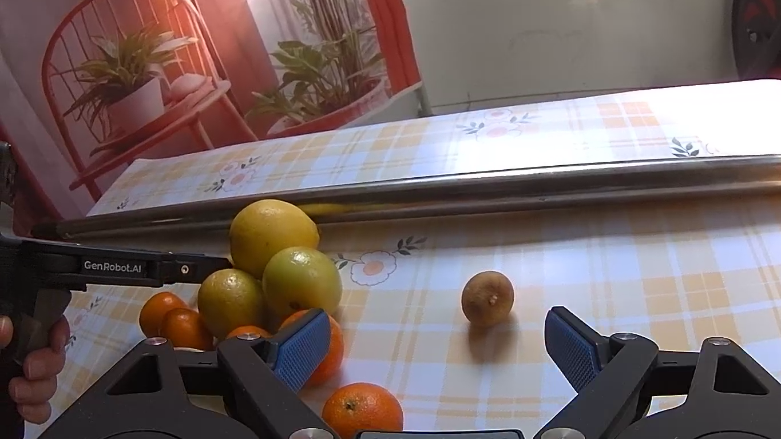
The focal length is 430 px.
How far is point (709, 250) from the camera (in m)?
0.216
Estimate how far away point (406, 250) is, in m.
0.280
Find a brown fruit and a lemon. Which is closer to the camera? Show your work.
Brown fruit: pixel (487, 298), depth ≈ 20.8 cm
Lemon: pixel (268, 225), depth ≈ 25.6 cm
Compare the depths: 20.8 < 25.6
Closer to the camera: brown fruit
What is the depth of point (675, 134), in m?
0.306
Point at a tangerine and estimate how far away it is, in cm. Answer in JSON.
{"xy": [182, 326], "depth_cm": 22.7}
